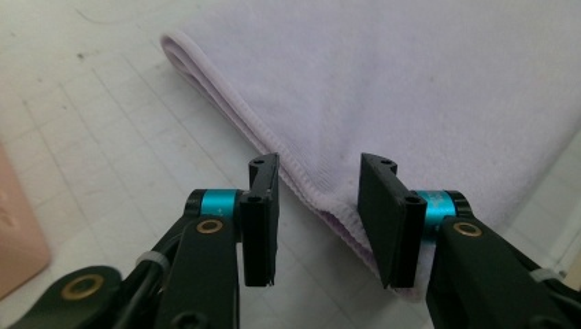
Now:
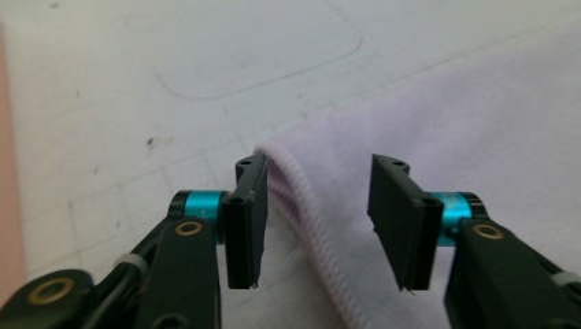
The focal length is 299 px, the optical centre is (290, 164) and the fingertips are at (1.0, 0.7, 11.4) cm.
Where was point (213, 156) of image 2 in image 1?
[133, 57]
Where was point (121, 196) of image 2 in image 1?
[64, 92]
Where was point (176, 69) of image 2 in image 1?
[93, 5]
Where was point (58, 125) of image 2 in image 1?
[2, 56]
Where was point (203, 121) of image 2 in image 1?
[122, 36]
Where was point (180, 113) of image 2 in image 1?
[101, 34]
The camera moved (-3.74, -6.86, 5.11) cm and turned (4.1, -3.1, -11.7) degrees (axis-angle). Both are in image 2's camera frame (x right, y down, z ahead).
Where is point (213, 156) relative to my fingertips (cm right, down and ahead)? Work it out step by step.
Match in image 1: (133, 57)
Lens distortion: small
With the camera's turn undone = (133, 57) rotated by (-4.1, 3.1, 11.7) degrees = (178, 56)
Parallax in y = 56 - 156 = -100 px
Pixels from centre = 56 - 164 = -108 px
Depth = (focal length × move down - pixels from centre × move ahead) / parallax = (299 × (-6.86) - (-108) × 5.11) / (-100) = (-2051.14 - (-551.88)) / (-100) = -1499.26 / (-100) = 15.0 cm
Right of the camera = (x - centre x) × depth / focal length = (213 - 290) × 15.0 / 299 = -3.9 cm
Down from the camera = (y - centre y) × depth / focal length = (156 - 164) × 15.0 / 299 = -0.4 cm
From the fingertips = (right, down, depth) - fingertips = (-3.9, -0.4, 15.0) - (1.0, 0.7, 11.4) = (-4.9, -1.1, 3.6) cm
Between the fingers? no
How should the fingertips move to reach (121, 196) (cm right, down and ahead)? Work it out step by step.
Match in image 1: (64, 92)
Lens distortion: small
With the camera's turn undone = (64, 92) rotated by (-4.1, 3.1, 11.7) degrees = (108, 76)
Parallax in y = 76 - 196 = -120 px
Pixels from centre = 76 - 164 = -88 px
Depth = (focal length × move down - pixels from centre × move ahead) / parallax = (299 × (-6.86) - (-88) × 5.11) / (-120) = (-2051.14 - (-449.68)) / (-120) = -1601.46 / (-120) = 13.3 cm
Right of the camera = (x - centre x) × depth / focal length = (121 - 290) × 13.3 / 299 = -7.5 cm
Down from the camera = (y - centre y) × depth / focal length = (196 - 164) × 13.3 / 299 = 1.4 cm
From the fingertips = (right, down, depth) - fingertips = (-7.5, 1.4, 13.3) - (1.0, 0.7, 11.4) = (-8.5, 0.7, 1.9) cm
Between the fingers? no
